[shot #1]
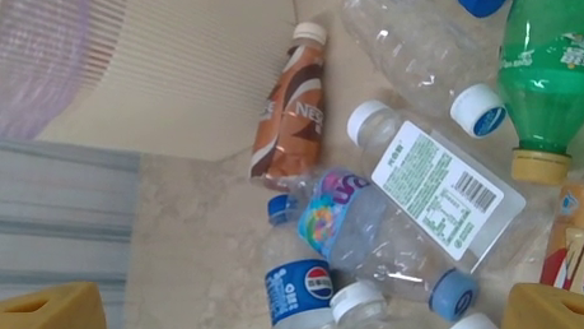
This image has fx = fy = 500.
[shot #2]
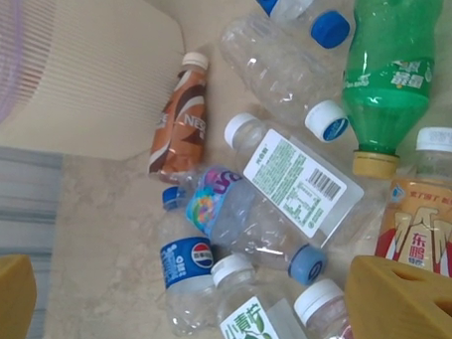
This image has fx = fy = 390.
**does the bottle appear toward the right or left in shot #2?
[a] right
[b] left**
[a] right

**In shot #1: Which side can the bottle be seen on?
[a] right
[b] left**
[a] right

